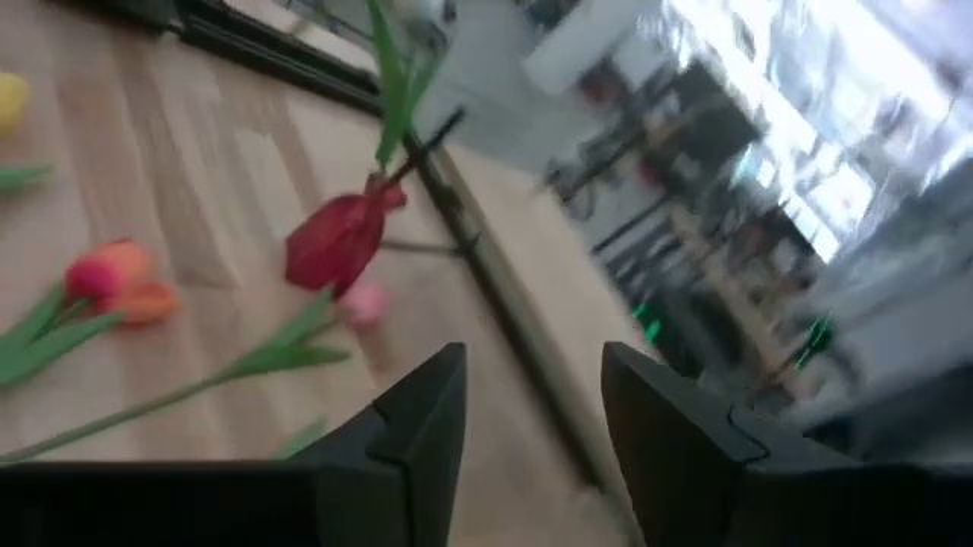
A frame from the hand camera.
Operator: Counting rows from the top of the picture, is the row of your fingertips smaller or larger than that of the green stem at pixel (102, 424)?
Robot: smaller
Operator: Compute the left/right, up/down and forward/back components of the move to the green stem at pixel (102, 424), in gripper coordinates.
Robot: left: 0.210 m, down: 0.105 m and forward: 0.112 m
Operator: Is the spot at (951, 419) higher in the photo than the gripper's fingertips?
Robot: no
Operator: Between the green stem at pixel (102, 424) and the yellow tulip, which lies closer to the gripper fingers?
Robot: the green stem
